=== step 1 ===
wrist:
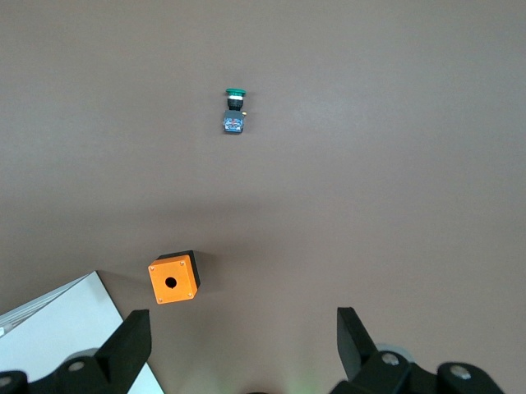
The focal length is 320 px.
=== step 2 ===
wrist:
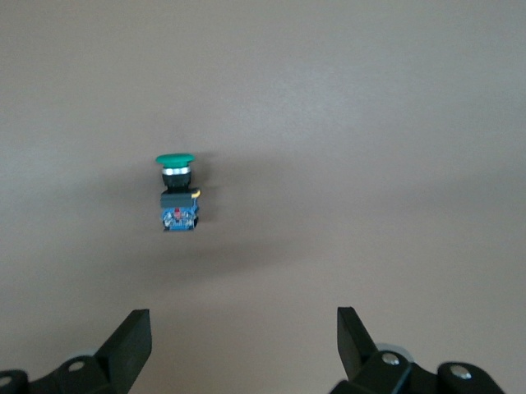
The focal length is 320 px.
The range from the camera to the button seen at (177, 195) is 33cm.
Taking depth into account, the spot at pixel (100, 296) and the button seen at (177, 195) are 17cm apart.
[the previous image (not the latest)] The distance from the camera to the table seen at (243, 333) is 68cm.
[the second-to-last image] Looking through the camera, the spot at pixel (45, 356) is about 47cm away.
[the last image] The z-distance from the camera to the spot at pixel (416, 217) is 36cm.
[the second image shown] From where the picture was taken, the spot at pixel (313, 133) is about 35cm away.
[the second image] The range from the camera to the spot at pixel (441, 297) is 38cm.
